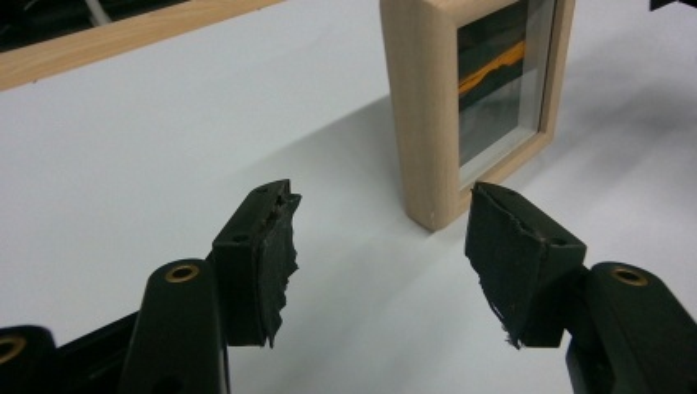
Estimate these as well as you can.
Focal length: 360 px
[request] Which object, the spot at pixel (447, 363) or the spot at pixel (613, 232), has more distance to the camera?
[reply] the spot at pixel (613, 232)
[request] From this vantage point, how far off is the spot at pixel (124, 122)?
[reply] 0.26 metres
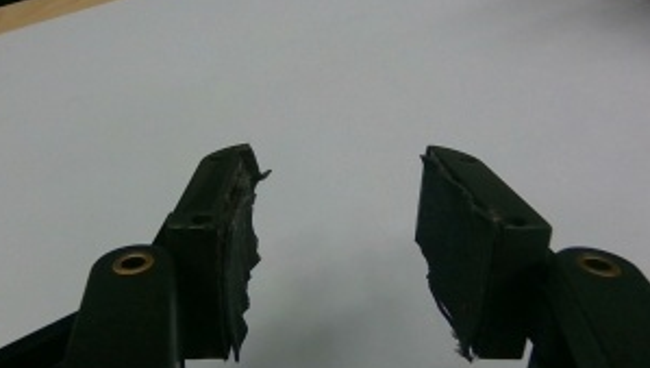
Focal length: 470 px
[request] From this vantage point, how far off is the spot at pixel (72, 203)?
[reply] 0.21 metres
